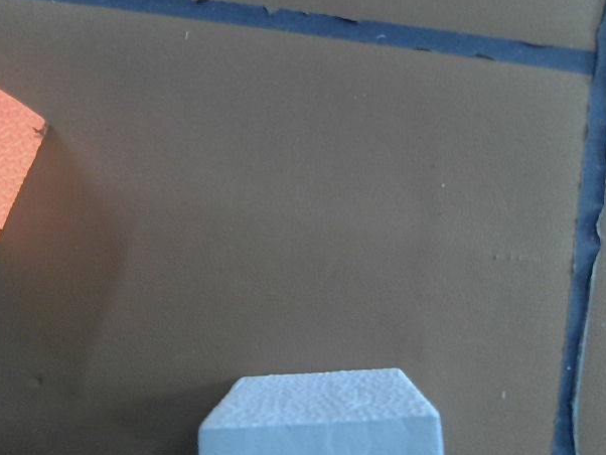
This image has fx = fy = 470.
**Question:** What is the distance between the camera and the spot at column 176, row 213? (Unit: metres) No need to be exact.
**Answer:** 0.18 m

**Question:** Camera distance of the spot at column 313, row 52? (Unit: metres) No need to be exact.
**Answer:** 0.19 m

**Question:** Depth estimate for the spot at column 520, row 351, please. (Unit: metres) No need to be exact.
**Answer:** 0.17 m

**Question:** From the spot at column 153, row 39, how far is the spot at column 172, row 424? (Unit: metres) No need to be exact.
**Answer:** 0.15 m

